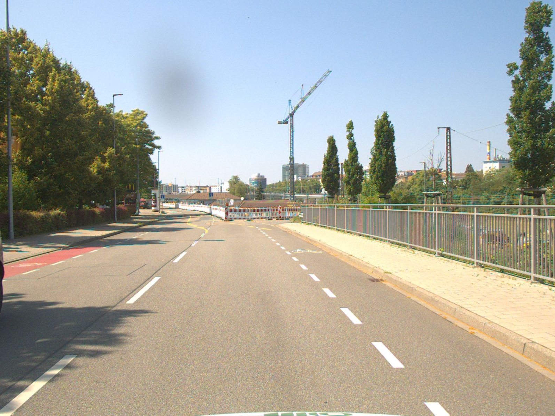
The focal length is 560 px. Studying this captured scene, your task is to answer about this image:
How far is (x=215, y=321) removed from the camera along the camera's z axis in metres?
7.36

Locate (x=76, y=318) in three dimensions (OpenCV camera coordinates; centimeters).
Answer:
(-267, 140, 747)

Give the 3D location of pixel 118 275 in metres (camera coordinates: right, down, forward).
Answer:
(-3.43, 1.39, 12.07)

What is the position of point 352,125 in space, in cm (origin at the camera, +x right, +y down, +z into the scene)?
(459, -481, 3425)

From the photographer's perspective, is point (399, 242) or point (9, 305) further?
point (399, 242)

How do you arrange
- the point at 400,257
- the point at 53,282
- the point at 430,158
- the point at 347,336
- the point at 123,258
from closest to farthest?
the point at 347,336
the point at 53,282
the point at 400,257
the point at 123,258
the point at 430,158

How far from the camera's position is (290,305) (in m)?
8.61

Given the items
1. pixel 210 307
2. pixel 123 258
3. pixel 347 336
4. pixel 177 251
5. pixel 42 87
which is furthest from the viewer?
pixel 42 87

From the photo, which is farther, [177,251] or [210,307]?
[177,251]

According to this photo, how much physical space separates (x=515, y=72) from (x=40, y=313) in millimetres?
11514

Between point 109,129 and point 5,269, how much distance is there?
40.9 metres

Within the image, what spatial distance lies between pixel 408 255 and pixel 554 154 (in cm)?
428

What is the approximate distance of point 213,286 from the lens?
10364 mm

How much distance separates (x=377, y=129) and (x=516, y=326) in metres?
21.4

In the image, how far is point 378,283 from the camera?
1117cm

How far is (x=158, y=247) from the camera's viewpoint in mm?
20281

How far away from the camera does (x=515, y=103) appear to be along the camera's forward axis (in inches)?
523

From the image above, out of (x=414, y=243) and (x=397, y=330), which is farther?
(x=414, y=243)

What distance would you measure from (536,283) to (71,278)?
913cm

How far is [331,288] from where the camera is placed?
10384mm

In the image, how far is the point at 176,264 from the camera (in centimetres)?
1422

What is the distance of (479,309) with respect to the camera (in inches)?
301

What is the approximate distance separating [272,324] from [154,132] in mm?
72597
